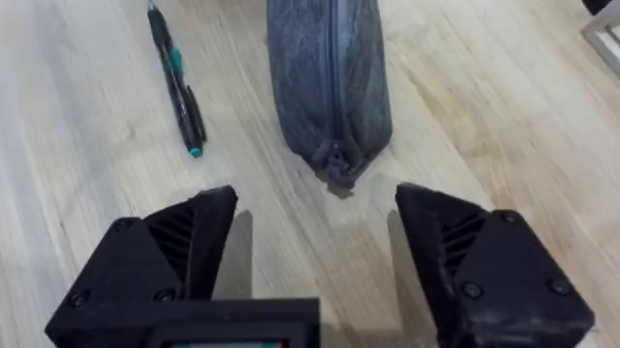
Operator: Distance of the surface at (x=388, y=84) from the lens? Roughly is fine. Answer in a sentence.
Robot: It's roughly 286 mm from the lens.
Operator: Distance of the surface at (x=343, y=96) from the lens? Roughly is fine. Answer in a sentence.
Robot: It's roughly 195 mm from the lens.
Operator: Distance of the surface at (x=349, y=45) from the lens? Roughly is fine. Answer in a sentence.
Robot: It's roughly 191 mm from the lens.
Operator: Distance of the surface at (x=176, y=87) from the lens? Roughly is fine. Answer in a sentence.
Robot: It's roughly 269 mm from the lens.
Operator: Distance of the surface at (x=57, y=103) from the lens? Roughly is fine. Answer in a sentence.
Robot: It's roughly 268 mm from the lens.
